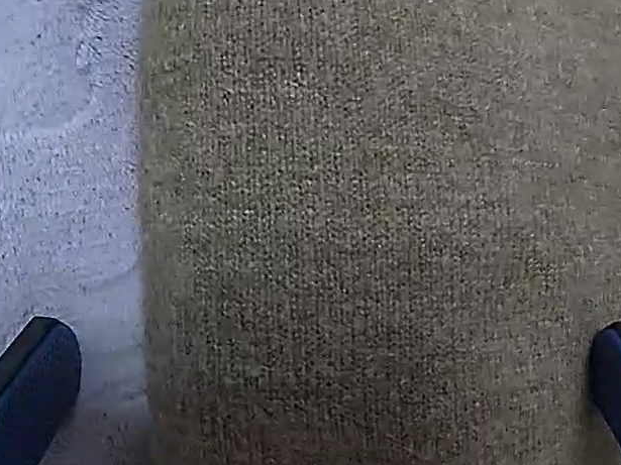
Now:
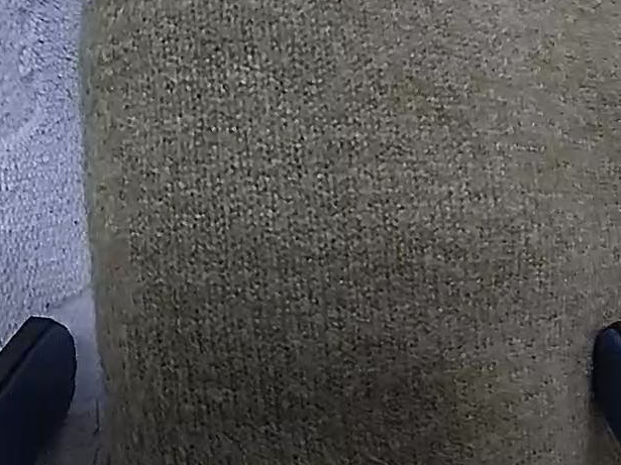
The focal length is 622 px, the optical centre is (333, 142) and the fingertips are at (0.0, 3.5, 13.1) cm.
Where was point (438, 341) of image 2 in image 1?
[451, 332]
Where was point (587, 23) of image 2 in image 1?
[608, 49]
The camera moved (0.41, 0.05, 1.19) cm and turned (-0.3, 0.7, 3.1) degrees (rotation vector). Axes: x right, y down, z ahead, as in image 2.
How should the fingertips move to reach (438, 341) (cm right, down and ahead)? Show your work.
In image 1: (451, 332)
Lens distortion: small
Corrected for the turn = (451, 332) rotated by (0.3, -0.7, -3.1) degrees = (453, 322)
Parallax in y = 322 - 341 = -19 px
Pixels from centre = 322 - 142 = 180 px
Depth = (focal length × move down - pixels from centre × move ahead) / parallax = (622 × 0.05 - 180 × 1.19) / (-19) = (31.1 - 214.2) / (-19) = -183.1 / (-19) = 9.6 cm
Right of the camera = (x - centre x) × depth / focal length = (438 - 333) × 9.6 / 622 = 1.6 cm
Down from the camera = (y - centre y) × depth / focal length = (341 - 142) × 9.6 / 622 = 3.1 cm
From the fingertips = (right, down, depth) - fingertips = (1.6, 3.1, 9.6) - (0.0, 3.5, 13.1) = (1.6, -0.4, -3.5) cm
Is that point where the fingertips would close? maybe
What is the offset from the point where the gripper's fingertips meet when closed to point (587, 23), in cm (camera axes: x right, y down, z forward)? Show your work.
In image 1: (608, 49)
Lens distortion: too large to triangulate
Depth ≈ 11.7 cm
Right of the camera ≈ 5.2 cm
Down from the camera ≈ -2.4 cm
From the fingertips = (right, down, depth) - fingertips = (5.2, -2.4, 11.7) - (0.0, 3.5, 13.1) = (5.2, -5.9, -1.4) cm
Is that point where the fingertips would close? no
